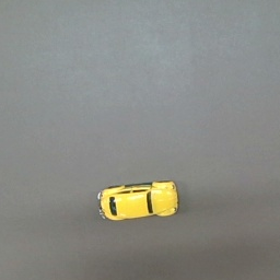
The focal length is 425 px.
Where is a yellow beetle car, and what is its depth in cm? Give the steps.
Location: (138, 201)
Endpoints: (100, 204), (177, 197)
Span in pixels = √((177 - 100)² + (204 - 197)²) = 77 px
Real span ≈ 10.6 cm
Depth = focal length × real span / span in pixels = 425 × 10.6 / 77 = 58.5 cm
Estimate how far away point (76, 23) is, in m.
0.555
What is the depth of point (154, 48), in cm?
55.9
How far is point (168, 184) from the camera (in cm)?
57.8
